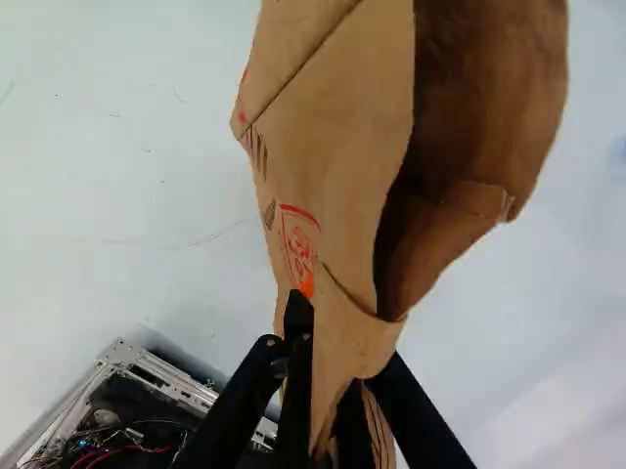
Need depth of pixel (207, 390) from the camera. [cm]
52.9
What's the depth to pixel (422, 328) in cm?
56.1
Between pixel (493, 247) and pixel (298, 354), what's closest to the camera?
pixel (298, 354)
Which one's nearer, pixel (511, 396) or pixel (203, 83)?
pixel (203, 83)
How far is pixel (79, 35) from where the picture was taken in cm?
34.8
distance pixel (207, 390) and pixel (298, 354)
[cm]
55.4
